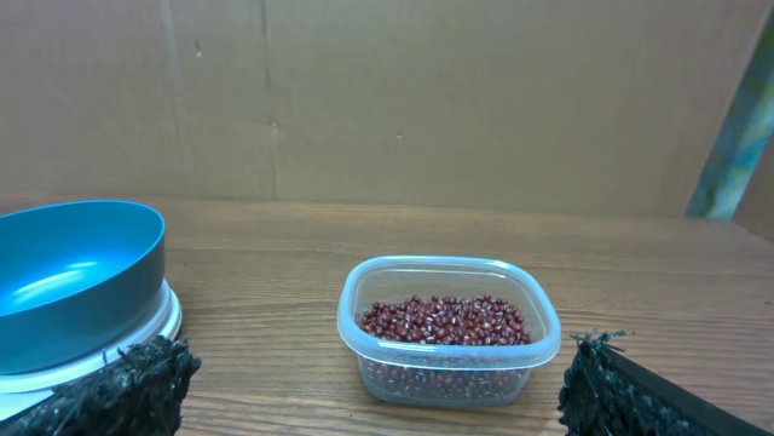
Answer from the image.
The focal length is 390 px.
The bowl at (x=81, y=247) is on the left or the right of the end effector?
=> left
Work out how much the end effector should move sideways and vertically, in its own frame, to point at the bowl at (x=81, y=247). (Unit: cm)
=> left: 28.6 cm; down: 10.7 cm
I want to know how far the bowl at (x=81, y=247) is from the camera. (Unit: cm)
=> 36.5 cm
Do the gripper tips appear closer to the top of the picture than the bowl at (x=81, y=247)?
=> no
